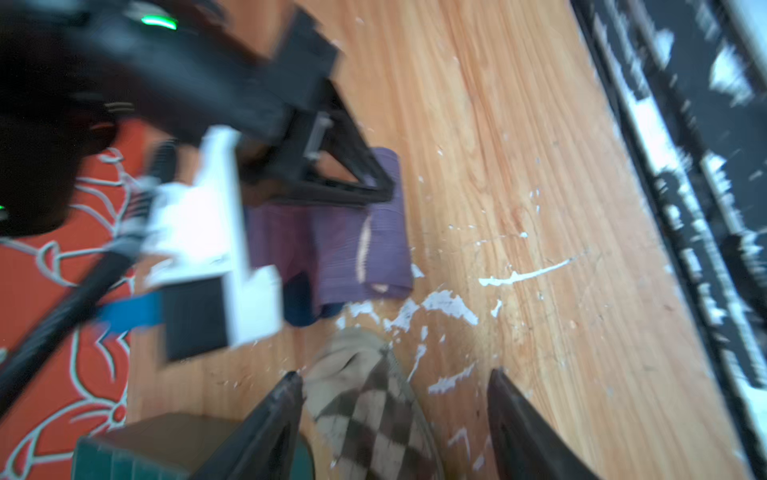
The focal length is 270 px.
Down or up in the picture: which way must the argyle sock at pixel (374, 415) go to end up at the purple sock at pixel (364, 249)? Up
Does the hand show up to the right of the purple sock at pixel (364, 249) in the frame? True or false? True
